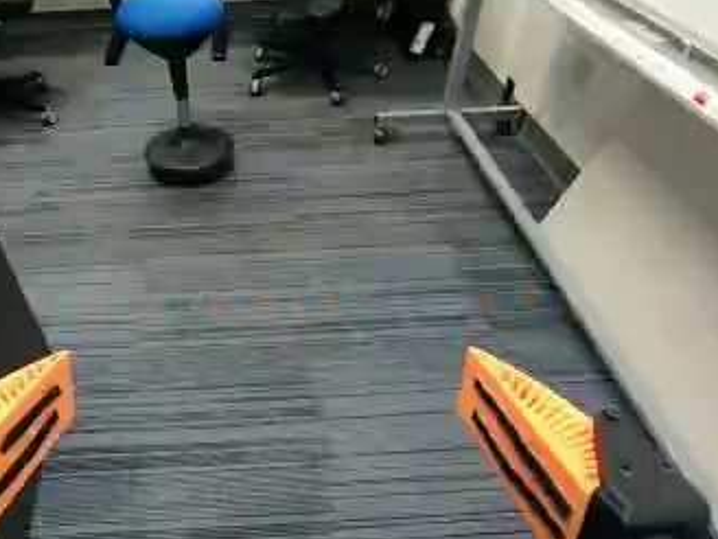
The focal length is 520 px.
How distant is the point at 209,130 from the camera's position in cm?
182.8

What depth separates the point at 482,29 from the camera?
7.897 ft

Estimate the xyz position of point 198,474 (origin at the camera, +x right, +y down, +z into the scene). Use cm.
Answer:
(-33.6, 42.7, 105.6)

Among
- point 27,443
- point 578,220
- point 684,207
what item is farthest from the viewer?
point 578,220

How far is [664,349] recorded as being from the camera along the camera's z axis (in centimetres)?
124.8

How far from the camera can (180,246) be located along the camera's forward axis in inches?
59.98

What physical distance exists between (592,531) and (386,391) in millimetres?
1153

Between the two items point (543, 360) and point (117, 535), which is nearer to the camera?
point (117, 535)

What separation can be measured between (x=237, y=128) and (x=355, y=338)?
113.1 centimetres

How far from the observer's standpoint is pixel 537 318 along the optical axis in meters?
1.47

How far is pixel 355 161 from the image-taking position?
193.7 centimetres

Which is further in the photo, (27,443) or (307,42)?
(307,42)

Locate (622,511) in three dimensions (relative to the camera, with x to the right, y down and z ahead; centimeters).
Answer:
(5.4, 5.1, 12.5)

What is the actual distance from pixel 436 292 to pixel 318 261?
0.34 meters

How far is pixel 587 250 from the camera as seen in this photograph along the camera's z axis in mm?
1474

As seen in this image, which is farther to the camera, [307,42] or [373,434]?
[307,42]

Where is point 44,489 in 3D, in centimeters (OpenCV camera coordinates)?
(-64.2, 45.6, 98.0)

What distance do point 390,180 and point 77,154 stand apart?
3.900 ft

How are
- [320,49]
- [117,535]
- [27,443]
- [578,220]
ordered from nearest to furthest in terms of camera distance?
[27,443], [117,535], [578,220], [320,49]

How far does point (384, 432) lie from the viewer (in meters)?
1.18

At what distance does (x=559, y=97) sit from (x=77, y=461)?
1814 mm

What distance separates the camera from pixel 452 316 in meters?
1.45

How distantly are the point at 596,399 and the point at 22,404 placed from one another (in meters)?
1.35
